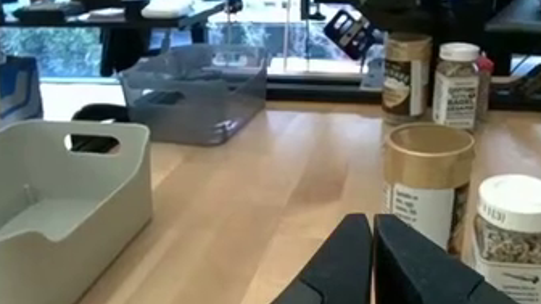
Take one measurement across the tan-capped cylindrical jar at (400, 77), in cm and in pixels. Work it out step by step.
Actual size ≈ 5.2 cm
Edges: (384, 77), (426, 79)
Size in the image = sqrt((426 - 384)^2 + (79 - 77)^2) = 42 px
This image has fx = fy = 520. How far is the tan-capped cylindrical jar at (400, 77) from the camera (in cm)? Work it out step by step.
Distance from the camera = focal length * actual size / size in the image = 520 * 5.2 / 42 = 64.4 cm
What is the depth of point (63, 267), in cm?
34.4
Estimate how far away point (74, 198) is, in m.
0.499
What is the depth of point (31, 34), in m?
3.156
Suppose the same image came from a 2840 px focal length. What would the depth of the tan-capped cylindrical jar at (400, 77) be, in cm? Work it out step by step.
Distance from the camera = focal length * actual size / size in the image = 2840 * 5.2 / 42 = 351.6 cm
